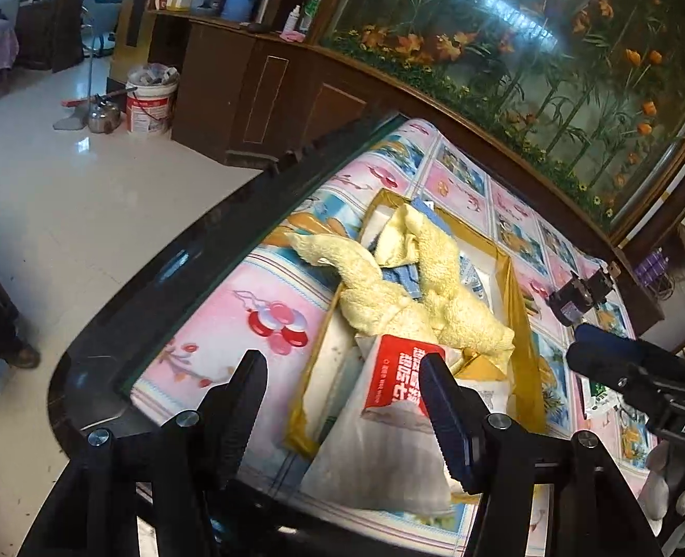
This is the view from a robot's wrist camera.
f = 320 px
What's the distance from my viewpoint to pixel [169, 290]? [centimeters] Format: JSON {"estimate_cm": 20.9}
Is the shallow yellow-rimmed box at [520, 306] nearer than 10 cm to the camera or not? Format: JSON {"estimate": false}
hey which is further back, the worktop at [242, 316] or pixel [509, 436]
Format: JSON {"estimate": "worktop at [242, 316]"}
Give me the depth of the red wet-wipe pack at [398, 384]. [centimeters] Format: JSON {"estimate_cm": 15.4}
